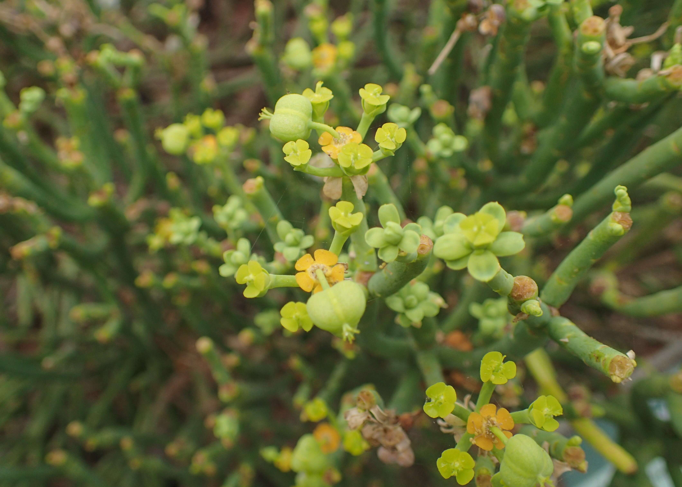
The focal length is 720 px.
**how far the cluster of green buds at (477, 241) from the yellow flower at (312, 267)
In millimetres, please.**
Somewhere around 21 millimetres.

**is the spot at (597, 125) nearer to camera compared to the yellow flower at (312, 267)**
No

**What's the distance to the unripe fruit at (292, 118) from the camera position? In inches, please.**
Depth: 3.5 inches.

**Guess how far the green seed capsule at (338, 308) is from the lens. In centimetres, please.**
Its depth is about 8.5 centimetres.

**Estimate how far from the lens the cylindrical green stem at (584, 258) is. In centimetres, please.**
10.1 centimetres.

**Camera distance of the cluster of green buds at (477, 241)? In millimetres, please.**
82 millimetres.

